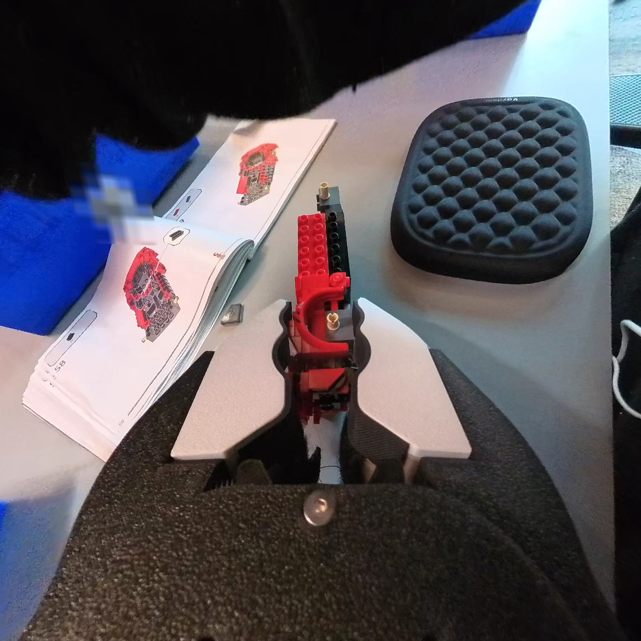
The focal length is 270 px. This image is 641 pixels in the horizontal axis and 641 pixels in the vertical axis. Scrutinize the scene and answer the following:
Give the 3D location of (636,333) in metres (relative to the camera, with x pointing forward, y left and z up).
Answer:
(0.147, -0.172, -0.007)

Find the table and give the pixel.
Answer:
(435, 342)

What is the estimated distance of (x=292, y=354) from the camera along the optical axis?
118 mm

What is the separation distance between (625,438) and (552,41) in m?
0.392

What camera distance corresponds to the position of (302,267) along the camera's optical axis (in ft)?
0.458

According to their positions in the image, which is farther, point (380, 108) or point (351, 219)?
point (380, 108)

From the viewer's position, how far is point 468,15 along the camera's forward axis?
0.046 metres

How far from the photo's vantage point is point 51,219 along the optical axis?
220 millimetres

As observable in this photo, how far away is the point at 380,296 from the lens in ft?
0.636

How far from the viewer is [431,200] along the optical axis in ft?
0.650

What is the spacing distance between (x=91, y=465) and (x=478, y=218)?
1.024ft

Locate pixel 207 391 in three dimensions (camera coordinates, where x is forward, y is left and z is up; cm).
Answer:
(7.8, 3.3, -2.1)

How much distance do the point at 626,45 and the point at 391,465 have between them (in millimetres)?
2272

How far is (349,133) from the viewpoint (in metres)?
0.285

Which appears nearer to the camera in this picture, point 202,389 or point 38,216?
point 202,389

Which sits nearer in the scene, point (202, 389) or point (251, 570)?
point (251, 570)

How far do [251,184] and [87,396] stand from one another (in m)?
0.238

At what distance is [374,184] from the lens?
0.801 feet
